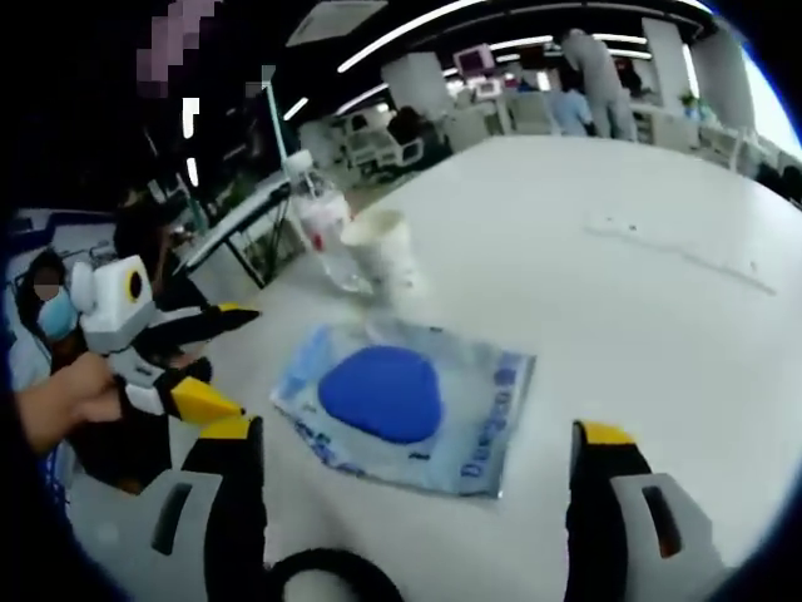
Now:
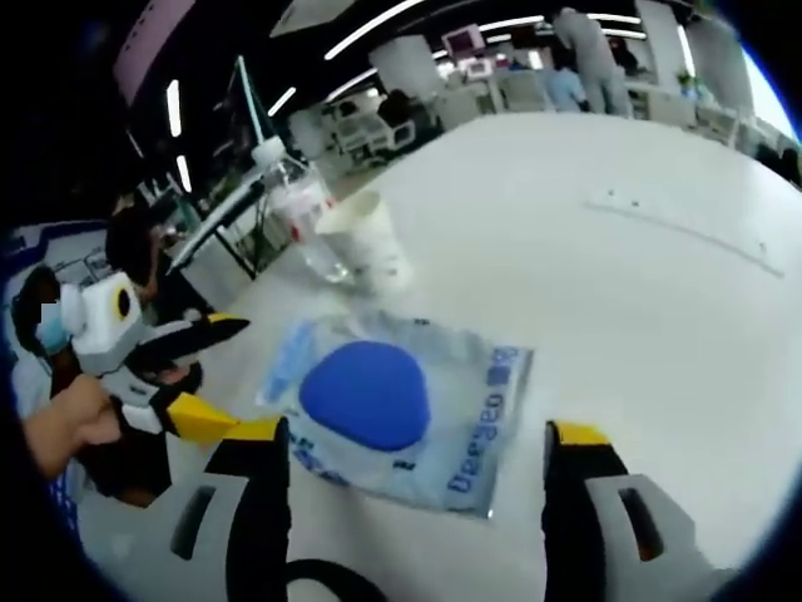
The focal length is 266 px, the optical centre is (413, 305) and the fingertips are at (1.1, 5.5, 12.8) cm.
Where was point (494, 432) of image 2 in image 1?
[502, 425]
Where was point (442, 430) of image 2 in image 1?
[455, 425]
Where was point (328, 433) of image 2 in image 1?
[346, 428]
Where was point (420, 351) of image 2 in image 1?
[434, 356]
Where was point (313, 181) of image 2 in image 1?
[337, 195]
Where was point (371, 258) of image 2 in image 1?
[392, 271]
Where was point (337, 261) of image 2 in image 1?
[357, 272]
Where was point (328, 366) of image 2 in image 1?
[346, 368]
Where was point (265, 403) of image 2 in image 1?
[280, 399]
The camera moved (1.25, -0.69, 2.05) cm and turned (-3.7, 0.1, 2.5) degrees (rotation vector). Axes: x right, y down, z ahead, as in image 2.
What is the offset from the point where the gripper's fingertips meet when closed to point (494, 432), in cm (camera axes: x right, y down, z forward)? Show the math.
In image 1: (502, 425)
Lens distortion: noticeable, but triangulation still works here
Without the rotation = (502, 425) rotated by (3.7, -0.1, -2.5) degrees = (504, 401)
Shift in y = 401 - 432 = -31 px
Pixels from centre = 401 - 305 = 96 px
Depth = (focal length · move down - pixels from centre · move ahead) / shift = (266 · (-0.69) - 96 · 2.05) / (-31) = (-183.54 - 196.8) / (-31) = -380.34 / (-31) = 12.3 cm
Right of the camera ≈ 4.2 cm
Down from the camera ≈ 6.6 cm
Offset = (right, down, depth) - fingertips = (4.2, 6.6, 12.3) - (1.1, 5.5, 12.8) = (3.1, 1.1, -0.5) cm
Is that point where the fingertips would close? maybe
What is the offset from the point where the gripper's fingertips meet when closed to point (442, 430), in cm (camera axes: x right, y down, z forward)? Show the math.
In image 1: (455, 425)
Lens distortion: small
Without the rotation = (455, 425) rotated by (3.7, -0.1, -2.5) degrees = (458, 403)
Shift in y = 403 - 430 = -27 px
Pixels from centre = 403 - 305 = 98 px
Depth = (focal length · move down - pixels from centre · move ahead) / shift = (266 · (-0.69) - 98 · 2.05) / (-27) = (-183.54 - 200.9) / (-27) = -384.44 / (-27) = 14.2 cm
Right of the camera ≈ 1.7 cm
Down from the camera ≈ 7.2 cm
Offset = (right, down, depth) - fingertips = (1.7, 7.2, 14.2) - (1.1, 5.5, 12.8) = (0.6, 1.7, 1.4) cm
Is that point where the fingertips would close? no
